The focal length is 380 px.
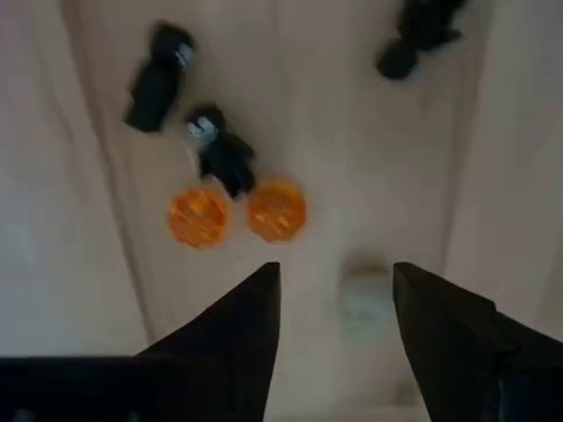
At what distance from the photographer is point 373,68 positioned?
0.417ft

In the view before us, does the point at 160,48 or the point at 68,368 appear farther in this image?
the point at 160,48

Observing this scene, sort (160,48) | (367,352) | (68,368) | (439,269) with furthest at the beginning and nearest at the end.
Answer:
(367,352) > (439,269) > (160,48) > (68,368)

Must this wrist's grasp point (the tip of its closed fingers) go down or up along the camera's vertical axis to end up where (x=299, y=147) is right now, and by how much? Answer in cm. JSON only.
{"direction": "up", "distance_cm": 4.4}

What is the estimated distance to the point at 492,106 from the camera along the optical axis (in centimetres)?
12.9

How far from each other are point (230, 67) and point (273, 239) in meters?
0.066

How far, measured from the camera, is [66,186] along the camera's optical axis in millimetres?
156

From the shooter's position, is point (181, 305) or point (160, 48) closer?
point (160, 48)

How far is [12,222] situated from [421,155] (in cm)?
16.8

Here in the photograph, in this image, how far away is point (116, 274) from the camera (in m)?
0.174

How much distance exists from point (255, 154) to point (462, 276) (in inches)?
4.10

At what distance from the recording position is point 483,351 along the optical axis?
0.061 m

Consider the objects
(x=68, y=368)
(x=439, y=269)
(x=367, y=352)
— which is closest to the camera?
(x=68, y=368)

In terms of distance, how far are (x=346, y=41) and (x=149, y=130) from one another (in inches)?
2.84

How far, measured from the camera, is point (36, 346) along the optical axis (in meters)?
0.197

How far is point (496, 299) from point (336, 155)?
0.102 metres

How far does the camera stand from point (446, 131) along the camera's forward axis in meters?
0.134

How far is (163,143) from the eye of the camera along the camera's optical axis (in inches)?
5.71

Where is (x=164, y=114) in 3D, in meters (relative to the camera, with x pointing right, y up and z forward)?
(-0.039, 0.032, 0.131)

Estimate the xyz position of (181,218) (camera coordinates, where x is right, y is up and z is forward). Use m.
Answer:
(-0.039, -0.003, 0.153)

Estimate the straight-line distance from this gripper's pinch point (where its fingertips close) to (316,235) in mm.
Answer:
50

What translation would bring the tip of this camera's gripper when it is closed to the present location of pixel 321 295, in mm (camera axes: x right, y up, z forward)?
(0, -18, 63)

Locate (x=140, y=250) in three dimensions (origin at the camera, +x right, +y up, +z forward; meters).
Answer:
(-0.060, -0.017, 0.167)

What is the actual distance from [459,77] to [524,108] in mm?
27

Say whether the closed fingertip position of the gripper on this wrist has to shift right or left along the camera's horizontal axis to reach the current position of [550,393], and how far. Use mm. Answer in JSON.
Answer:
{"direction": "right", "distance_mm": 17}

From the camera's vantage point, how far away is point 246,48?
12.8cm

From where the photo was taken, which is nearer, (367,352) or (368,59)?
(368,59)
